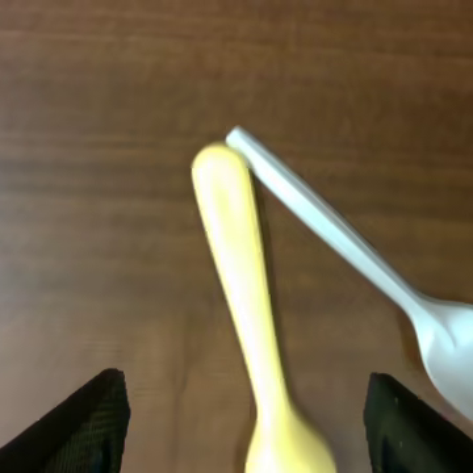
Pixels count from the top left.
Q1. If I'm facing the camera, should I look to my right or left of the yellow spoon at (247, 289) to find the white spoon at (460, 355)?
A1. Left.

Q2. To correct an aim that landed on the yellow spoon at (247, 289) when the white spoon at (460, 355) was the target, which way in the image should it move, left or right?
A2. Right.

